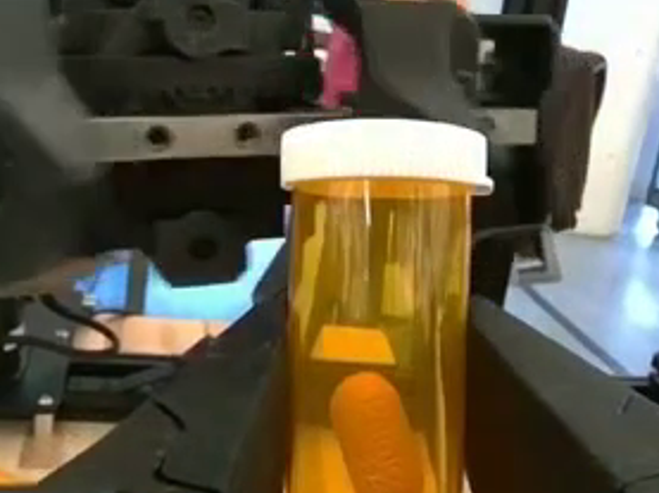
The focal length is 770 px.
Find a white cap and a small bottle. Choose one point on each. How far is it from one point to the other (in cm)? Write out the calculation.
White cap: pixel (346, 148), depth ≈ 9.0 cm
Small bottle: pixel (384, 175), depth ≈ 9.0 cm
Gap in the image plane ≈ 0.5 cm
Depth gap = 9.0 − 9.0 = 0.0 cm
Distance = √(gap in the image plane² + depth gap²) = √(0.5² + 0.0²) = 0.5 cm
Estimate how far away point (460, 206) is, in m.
0.094
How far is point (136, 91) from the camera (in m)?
0.172
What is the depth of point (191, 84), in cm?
17.5
